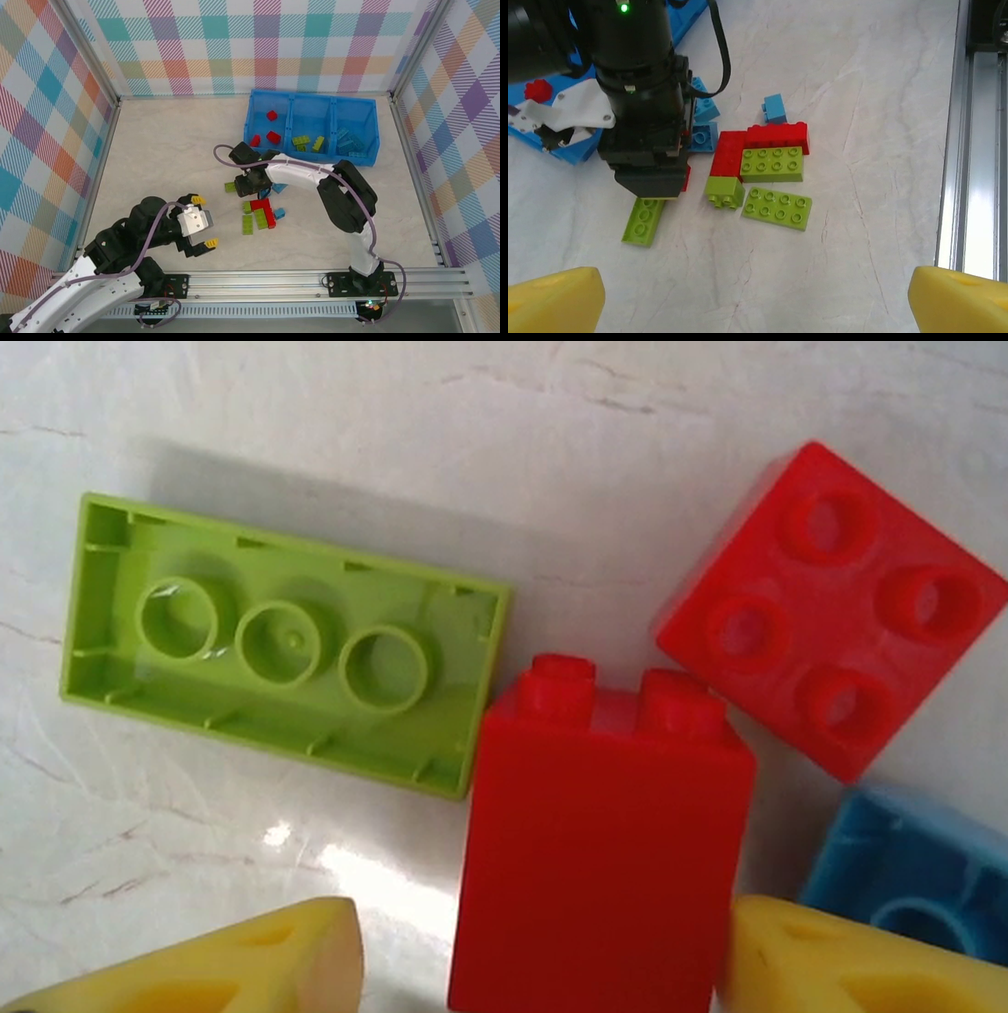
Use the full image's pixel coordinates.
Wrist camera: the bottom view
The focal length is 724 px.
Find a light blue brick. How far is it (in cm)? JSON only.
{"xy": [936, 898], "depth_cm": 9.1}
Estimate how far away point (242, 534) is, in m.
0.103
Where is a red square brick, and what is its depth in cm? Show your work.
Location: (836, 632)
Edge pixels: (753, 718), (910, 509)
Span in the image = sqrt((910 - 753)^2 + (718 - 509)^2) = 261 px
True span: about 3.1 cm
Depth = focal length * true span / span in the image = 724 * 3.1 / 261 = 8.6 cm
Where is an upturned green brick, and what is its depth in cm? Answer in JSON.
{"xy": [285, 644], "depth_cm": 11.1}
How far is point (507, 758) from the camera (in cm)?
8.4
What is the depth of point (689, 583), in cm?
9.5
